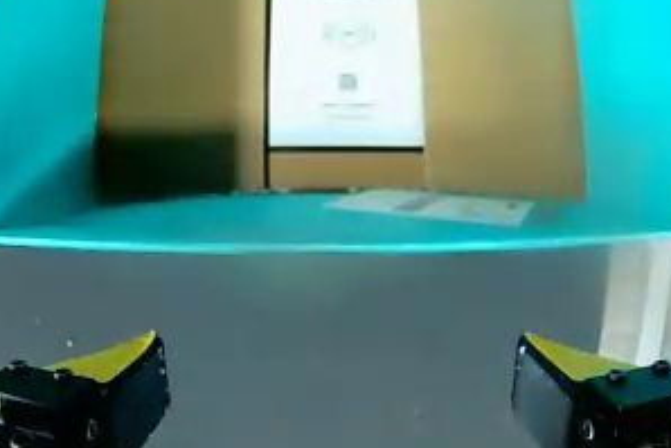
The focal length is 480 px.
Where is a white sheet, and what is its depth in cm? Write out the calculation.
Pixel: (347, 48)
Endpoints: (269, 46), (419, 46)
Apparent span = 419 − 269 = 150 px
True span ≈ 11.4 cm
Depth = focal length × true span ÷ apparent span = 480 × 11.4 ÷ 150 = 36.5 cm
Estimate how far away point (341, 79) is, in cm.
34.7
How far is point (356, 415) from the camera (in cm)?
35.3
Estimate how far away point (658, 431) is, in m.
0.062
